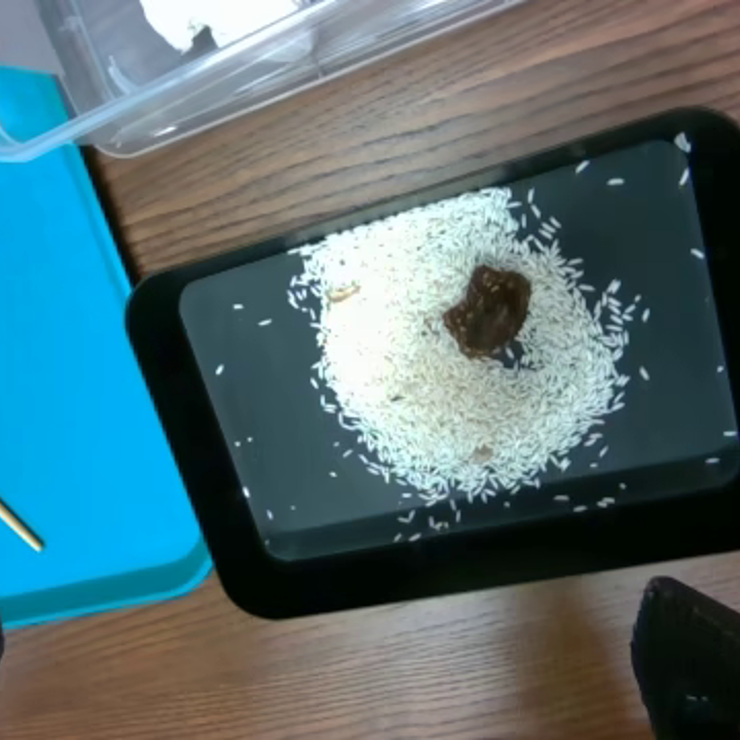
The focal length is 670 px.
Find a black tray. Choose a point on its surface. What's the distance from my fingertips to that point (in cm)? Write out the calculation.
Where the fingertips would meet: at (311, 612), depth ≈ 9.5 cm
Black tray: at (311, 547), depth ≈ 37.2 cm
Ahead = object depth - fingertip depth = 37.2 - 9.5 = 27.7 cm
Right of the fingertips ≈ -0.1 cm
Down from the fingertips ≈ 6.6 cm
Distance = √(ahead² + right² + down²) = √(27.7² + (-0.1)² + 6.6²) = 28.5 cm
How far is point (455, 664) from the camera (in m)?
0.374
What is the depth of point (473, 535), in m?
0.348
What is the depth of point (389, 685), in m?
0.386
